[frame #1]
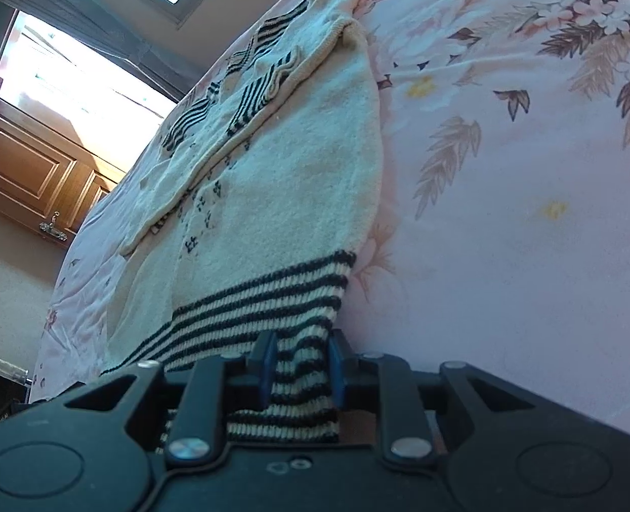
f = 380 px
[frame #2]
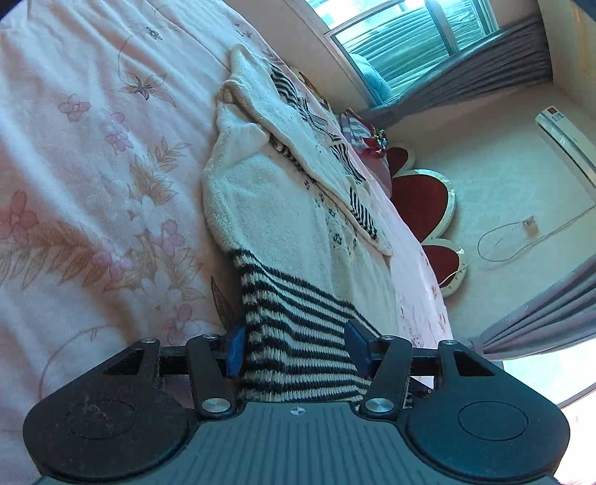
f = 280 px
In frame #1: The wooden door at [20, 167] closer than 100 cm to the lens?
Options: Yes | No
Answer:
No
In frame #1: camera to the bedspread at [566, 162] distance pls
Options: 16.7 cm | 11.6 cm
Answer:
11.6 cm
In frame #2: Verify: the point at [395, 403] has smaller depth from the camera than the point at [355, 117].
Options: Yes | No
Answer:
Yes
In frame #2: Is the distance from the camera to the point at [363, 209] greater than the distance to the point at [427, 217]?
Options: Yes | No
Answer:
No
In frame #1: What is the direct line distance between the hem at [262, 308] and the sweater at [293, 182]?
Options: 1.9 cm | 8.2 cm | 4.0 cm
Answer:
8.2 cm
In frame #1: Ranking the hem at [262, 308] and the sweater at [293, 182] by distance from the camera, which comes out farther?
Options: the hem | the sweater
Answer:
the sweater
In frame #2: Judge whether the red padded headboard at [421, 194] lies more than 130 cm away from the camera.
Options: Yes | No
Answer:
Yes
